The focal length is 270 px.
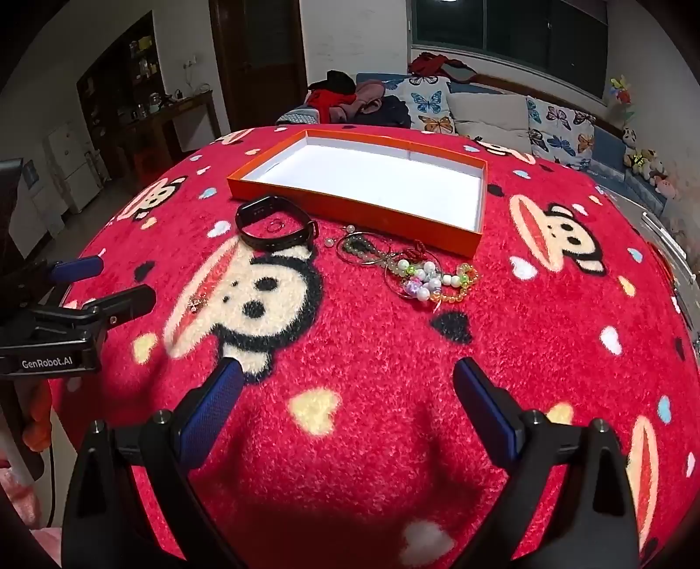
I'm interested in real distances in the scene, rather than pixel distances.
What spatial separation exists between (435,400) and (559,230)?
27.8 centimetres

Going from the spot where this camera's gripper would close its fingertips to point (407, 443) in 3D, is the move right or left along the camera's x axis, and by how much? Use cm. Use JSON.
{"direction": "right", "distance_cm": 3.1}

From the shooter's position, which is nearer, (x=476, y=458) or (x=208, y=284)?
(x=476, y=458)

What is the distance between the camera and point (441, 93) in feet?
4.436

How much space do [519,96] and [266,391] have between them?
81.66 inches

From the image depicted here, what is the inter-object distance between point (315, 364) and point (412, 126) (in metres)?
1.632

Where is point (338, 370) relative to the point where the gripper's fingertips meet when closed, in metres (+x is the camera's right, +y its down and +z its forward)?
(-0.009, 0.018, 0.036)

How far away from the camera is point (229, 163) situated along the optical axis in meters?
0.421

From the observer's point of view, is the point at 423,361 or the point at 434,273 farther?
the point at 434,273

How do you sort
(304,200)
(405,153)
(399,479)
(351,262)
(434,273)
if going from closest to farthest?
(399,479) → (434,273) → (351,262) → (304,200) → (405,153)

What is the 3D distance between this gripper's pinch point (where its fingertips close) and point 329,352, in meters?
0.048

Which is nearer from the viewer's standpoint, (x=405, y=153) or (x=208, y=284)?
(x=208, y=284)

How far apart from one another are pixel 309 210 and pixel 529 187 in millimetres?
330

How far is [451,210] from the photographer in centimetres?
28.0

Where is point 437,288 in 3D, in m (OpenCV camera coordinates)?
(0.064, 0.002, 0.192)

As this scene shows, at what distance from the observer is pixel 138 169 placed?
1.881 m

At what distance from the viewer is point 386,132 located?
1.569ft

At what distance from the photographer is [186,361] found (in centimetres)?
17.0

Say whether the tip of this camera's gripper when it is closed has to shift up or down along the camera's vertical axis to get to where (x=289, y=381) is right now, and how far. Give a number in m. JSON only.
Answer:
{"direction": "down", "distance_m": 0.025}

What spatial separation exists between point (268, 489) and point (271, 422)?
43mm

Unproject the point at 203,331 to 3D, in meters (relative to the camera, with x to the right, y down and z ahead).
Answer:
(-0.116, 0.037, 0.187)

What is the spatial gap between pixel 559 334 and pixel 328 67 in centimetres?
224.9

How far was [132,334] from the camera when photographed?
7.28 inches

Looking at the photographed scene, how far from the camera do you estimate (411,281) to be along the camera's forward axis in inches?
7.86

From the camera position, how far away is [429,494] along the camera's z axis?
0.359 ft

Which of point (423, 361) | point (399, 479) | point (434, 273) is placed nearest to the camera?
point (399, 479)

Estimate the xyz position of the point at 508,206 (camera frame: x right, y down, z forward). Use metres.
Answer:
(0.203, -0.101, 0.293)
